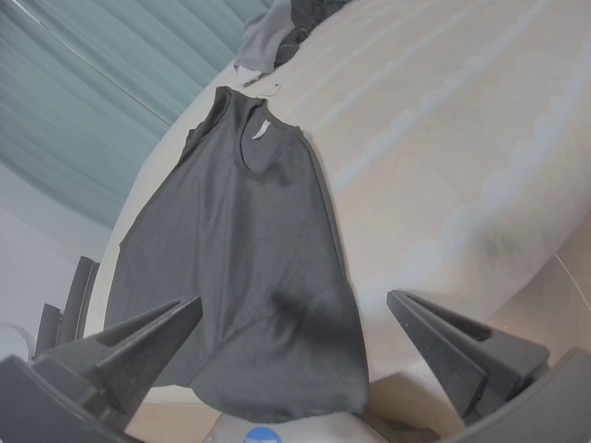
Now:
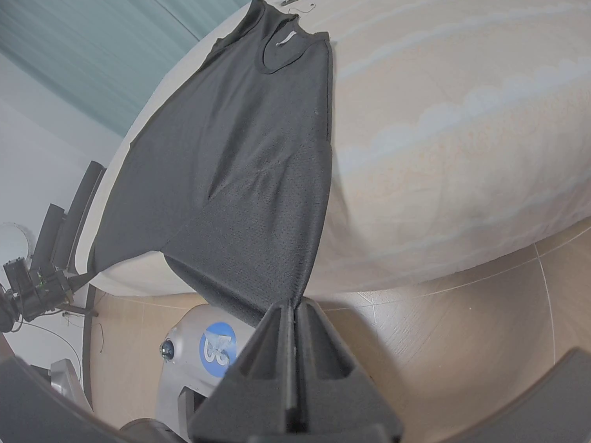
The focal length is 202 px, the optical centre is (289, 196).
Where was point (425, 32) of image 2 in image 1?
[412, 109]
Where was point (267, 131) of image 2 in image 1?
[274, 260]
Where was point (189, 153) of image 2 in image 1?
[188, 276]
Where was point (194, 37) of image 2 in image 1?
[163, 121]
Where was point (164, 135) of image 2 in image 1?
[154, 246]
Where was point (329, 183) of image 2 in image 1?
[365, 323]
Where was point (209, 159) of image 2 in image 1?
[214, 290]
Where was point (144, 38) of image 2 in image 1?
[118, 129]
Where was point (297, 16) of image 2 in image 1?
[265, 101]
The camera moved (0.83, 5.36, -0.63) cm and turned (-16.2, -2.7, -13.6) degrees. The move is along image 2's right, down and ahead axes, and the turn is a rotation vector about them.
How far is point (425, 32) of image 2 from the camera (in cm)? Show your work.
Match in image 1: (412, 109)
Lens distortion: too large to triangulate
Estimated depth ≈ 11.2 cm
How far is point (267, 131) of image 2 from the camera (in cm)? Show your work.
Match in image 1: (274, 260)
Lens distortion: small
Corrected for the turn = (274, 260) rotated by (16.2, 2.7, 13.6) degrees = (277, 197)
Disparity in y = 197 − 131 = 66 px
Pixels from centre = 197 − 196 = 1 px
Depth = (focal length × move down − pixels from centre × move ahead) ÷ disparity = (202 × 5.36 − 1 × (-0.63)) ÷ 66 = (1082.72 − (-0.63)) ÷ 66 = 1083.35 ÷ 66 = 16.4 cm
